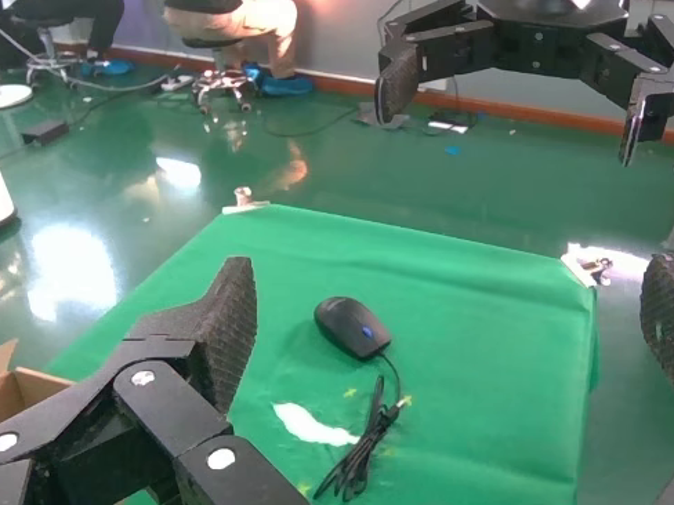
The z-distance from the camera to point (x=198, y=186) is 2.63 metres.
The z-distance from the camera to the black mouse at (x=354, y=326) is 0.72 metres.
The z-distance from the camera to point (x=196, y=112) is 3.28 metres.
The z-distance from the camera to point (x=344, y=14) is 3.18 metres.
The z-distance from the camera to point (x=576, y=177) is 2.55 metres.
